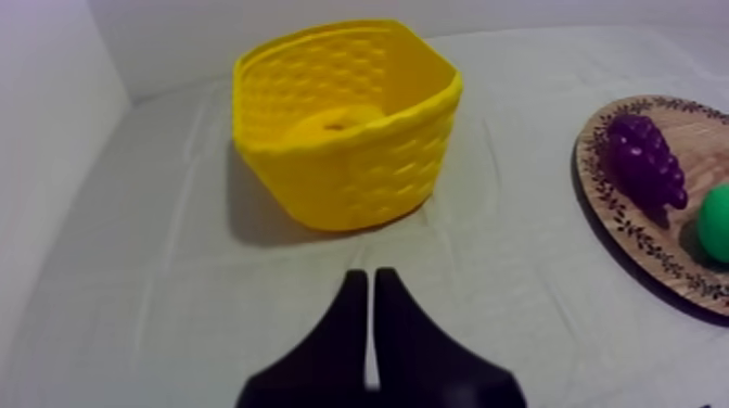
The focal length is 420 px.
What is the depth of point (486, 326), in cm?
29.3
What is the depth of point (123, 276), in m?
0.39
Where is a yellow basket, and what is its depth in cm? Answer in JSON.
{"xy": [347, 88], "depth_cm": 50.1}
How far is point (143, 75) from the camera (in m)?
0.66
